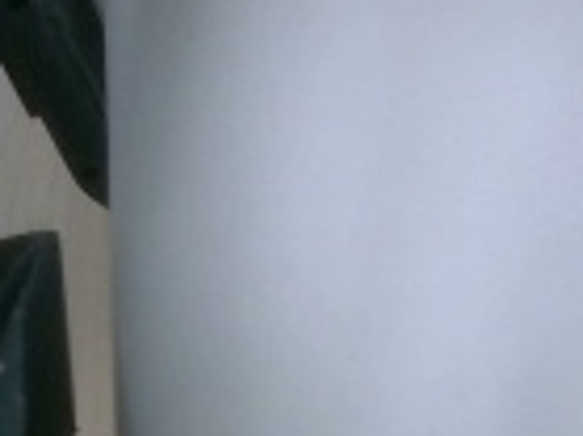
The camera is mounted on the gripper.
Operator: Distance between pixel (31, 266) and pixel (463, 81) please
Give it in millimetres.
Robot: Straight line: 43 millimetres.
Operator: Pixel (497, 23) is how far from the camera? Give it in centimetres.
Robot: The depth is 7.8 centimetres.
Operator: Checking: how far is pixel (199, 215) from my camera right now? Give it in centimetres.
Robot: About 7.6 centimetres from the camera.
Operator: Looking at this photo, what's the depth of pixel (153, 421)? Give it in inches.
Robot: Roughly 2.9 inches from the viewpoint.
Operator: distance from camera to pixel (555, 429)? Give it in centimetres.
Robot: 6.5 centimetres.
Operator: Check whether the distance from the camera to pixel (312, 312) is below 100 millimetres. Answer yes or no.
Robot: yes
